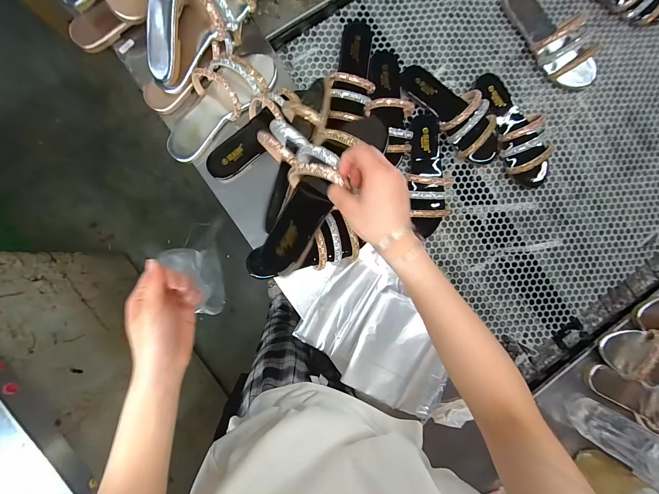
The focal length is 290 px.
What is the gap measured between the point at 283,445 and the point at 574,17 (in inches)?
37.66

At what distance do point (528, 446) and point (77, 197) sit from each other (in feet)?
5.57

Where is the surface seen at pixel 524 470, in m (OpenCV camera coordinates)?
(0.166, 0.190, 0.250)

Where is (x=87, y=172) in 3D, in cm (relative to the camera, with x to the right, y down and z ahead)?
(-107.5, -33.0, 130.4)

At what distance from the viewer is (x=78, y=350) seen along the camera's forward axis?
742mm

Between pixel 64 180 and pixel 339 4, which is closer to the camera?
pixel 339 4

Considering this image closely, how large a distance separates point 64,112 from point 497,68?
164.5 cm

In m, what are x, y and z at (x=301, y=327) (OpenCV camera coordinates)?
(-0.053, 0.151, 0.548)

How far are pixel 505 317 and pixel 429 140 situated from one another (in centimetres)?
39.6

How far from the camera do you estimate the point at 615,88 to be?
64.0cm

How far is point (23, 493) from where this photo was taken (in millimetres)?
517

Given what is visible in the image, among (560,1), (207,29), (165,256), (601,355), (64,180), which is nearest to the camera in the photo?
(165,256)

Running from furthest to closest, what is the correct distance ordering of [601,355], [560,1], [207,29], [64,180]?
[64,180], [560,1], [601,355], [207,29]

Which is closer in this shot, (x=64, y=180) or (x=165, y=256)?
(x=165, y=256)

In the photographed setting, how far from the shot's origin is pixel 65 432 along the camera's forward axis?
1.989 feet

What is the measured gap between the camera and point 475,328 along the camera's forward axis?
294 millimetres

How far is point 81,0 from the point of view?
471 mm

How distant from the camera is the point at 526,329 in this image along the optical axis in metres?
0.61

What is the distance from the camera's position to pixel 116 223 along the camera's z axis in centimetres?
122.1

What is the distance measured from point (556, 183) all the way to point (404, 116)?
0.36 metres

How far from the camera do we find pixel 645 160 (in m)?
0.65

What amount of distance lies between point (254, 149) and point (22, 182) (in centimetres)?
129.3

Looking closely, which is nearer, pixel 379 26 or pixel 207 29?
pixel 207 29
